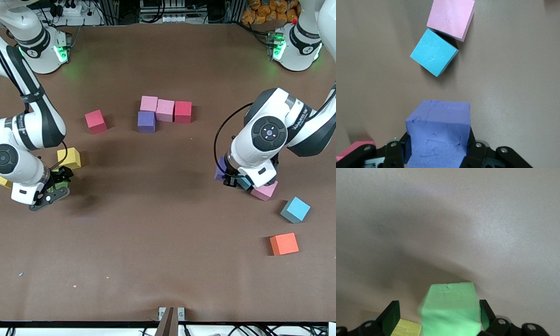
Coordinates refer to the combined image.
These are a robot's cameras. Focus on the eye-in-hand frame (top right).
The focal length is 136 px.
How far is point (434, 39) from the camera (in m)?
0.228
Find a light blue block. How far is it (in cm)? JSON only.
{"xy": [434, 52], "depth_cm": 23.2}
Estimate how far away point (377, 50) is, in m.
0.308
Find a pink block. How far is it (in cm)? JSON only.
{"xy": [451, 17], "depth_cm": 21.4}
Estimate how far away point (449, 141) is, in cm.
12.3
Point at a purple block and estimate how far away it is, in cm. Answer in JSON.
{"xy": [439, 134], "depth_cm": 12.3}
